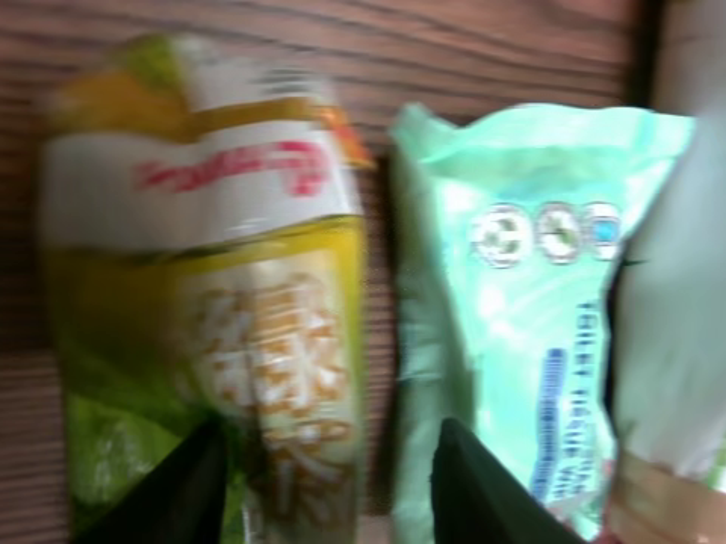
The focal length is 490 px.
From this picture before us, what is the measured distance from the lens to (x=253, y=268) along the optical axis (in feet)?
0.225

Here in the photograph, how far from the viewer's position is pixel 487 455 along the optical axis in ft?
0.250

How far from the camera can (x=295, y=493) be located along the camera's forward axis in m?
0.078

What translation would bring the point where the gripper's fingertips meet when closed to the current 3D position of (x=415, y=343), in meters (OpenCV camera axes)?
(0.022, -0.015, 0.034)

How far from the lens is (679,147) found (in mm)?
128

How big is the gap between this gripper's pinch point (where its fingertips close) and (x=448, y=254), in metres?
0.048

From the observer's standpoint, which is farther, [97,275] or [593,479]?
[593,479]

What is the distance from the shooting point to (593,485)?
0.135 m

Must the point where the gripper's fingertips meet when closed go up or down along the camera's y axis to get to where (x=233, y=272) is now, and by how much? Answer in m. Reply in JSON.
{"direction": "up", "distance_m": 0.034}

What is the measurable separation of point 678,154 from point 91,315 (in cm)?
13.7

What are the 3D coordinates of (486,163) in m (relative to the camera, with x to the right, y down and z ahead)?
(0.027, -0.024, 0.110)

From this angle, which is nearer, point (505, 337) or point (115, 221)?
point (115, 221)

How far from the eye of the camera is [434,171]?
0.106 m

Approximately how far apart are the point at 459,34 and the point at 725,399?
11.0cm

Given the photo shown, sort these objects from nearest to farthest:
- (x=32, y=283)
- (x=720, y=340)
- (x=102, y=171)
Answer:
(x=102, y=171), (x=32, y=283), (x=720, y=340)

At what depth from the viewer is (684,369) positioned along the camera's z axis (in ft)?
0.429

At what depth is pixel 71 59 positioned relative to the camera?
98 mm

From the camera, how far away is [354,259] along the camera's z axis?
76 mm

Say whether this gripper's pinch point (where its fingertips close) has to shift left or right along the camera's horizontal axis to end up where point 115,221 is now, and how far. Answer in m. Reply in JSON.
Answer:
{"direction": "left", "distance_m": 0.027}

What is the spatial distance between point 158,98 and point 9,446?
0.094 m

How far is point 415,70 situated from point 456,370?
0.076m

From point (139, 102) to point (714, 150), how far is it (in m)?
0.129

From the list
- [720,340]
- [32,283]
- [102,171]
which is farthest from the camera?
[720,340]

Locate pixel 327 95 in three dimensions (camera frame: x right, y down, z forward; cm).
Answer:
(-0.9, -4.3, 11.9)

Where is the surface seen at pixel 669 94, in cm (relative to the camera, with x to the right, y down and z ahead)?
(8.0, -4.6, 13.4)
